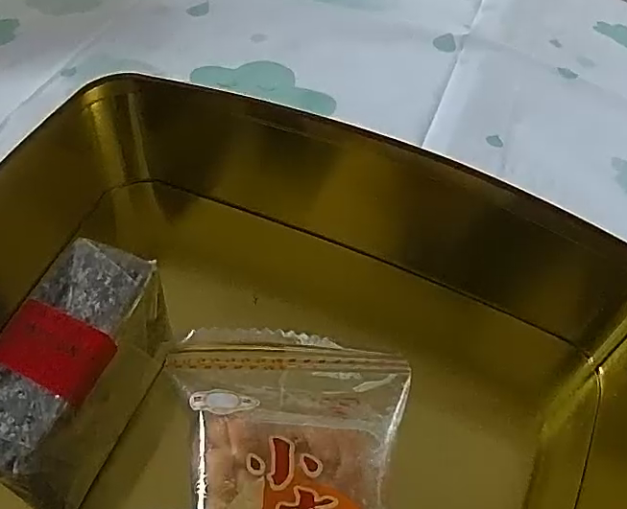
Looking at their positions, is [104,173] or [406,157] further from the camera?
[104,173]

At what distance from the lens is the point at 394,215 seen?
0.168 m

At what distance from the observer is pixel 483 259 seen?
0.164 m

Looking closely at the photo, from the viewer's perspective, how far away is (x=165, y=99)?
166 millimetres

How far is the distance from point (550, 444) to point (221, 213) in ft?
0.410

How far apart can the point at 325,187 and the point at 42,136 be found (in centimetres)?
8.2

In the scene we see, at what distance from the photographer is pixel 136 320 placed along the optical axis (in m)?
0.134

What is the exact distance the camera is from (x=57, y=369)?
11.9cm

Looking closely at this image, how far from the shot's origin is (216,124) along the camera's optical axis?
0.550 ft

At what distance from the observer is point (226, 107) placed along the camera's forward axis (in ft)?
0.531

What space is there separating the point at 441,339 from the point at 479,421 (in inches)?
1.08

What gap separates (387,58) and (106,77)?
0.145 m

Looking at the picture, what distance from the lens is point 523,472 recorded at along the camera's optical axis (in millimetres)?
149

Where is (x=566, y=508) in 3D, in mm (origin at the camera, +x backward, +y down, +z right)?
(-141, 66, 71)

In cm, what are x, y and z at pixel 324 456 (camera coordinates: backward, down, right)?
(-11.0, 3.9, 0.2)

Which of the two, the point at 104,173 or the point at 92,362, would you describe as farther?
the point at 104,173

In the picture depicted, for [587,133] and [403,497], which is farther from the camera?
[587,133]
